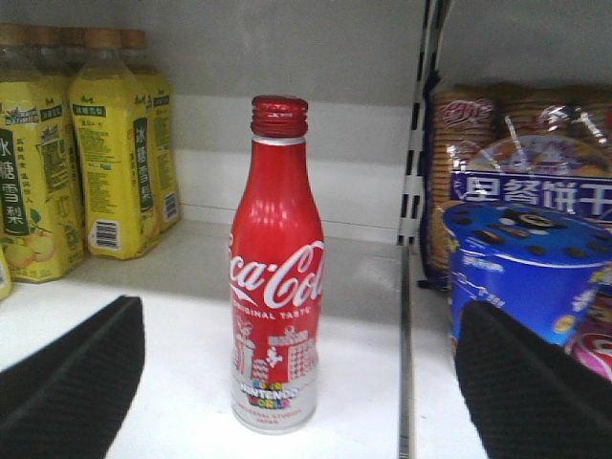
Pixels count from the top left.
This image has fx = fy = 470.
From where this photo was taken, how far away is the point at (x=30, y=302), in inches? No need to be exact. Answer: Approx. 15 inches.
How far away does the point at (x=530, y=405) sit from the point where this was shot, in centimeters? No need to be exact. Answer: Approx. 9 centimeters.
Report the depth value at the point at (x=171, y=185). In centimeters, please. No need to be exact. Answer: Approx. 54 centimeters.
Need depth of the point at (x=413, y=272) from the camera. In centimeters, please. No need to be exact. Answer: Approx. 46 centimeters.
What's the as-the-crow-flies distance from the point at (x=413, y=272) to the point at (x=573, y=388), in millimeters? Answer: Approx. 388 millimeters.
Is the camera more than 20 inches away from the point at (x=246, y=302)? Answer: No.
